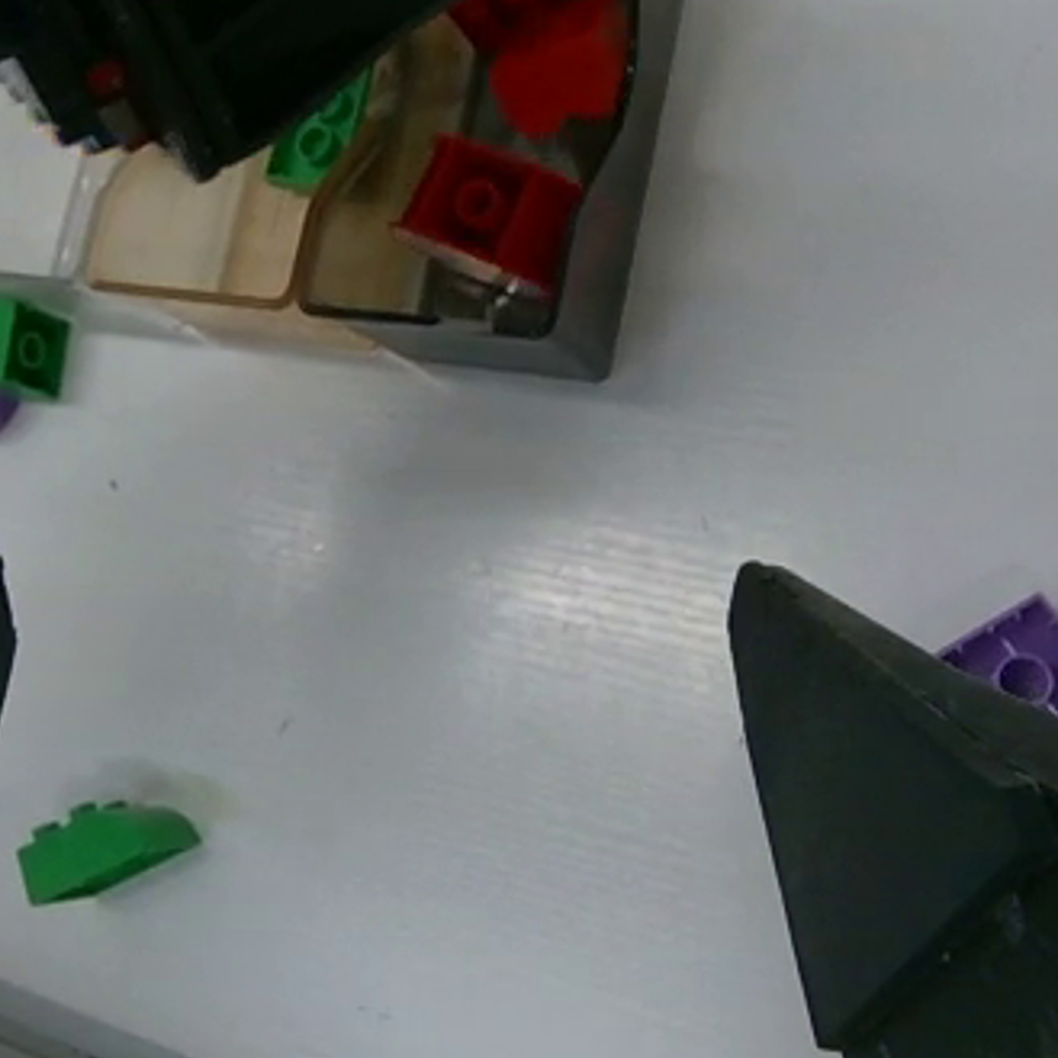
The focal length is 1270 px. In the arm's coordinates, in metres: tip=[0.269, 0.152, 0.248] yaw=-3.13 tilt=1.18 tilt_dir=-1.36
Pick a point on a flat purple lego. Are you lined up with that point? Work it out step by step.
Flat purple lego: pixel (1030, 660)
Where the gripper would land, going straight down: (764, 701)
Offset right in the image ≈ 0.068 m
Offset up in the image ≈ 0.007 m
Image right, in the arm's axes = (cos(yaw), sin(yaw)) = (cos(-3.13), sin(-3.13)) = (-1.000, -0.012)
Image up, in the arm's axes = (-sin(yaw), cos(yaw)) = (0.012, -1.000)
Move = offset right * image right + offset up * image up = 0.068 * (-1.000, -0.012) + 0.007 * (0.012, -1.000) = (-0.068, -0.008) m
New position = tip + move = (0.269, 0.152) + (-0.068, -0.008) = (0.201, 0.144) m
Length of the move = sqrt((-0.068)^2 + (-0.008)^2) = 0.068 m
Lined up (within 0.02 m)? 0.068 >= 0.02, so no
